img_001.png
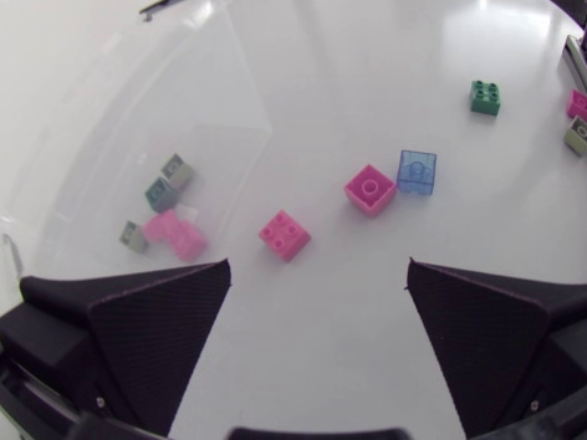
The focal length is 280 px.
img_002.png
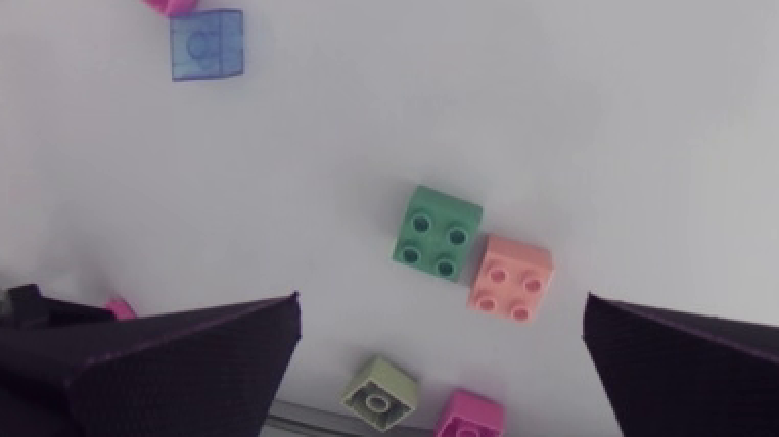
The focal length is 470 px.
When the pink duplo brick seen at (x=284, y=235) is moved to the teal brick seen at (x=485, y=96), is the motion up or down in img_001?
up
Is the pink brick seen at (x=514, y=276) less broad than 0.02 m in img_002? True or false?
false
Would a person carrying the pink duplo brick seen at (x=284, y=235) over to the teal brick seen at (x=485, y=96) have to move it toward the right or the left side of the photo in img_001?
right
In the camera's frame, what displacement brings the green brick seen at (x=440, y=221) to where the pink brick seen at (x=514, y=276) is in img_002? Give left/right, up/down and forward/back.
right: 0.032 m, down: 0.025 m, forward: 0.004 m
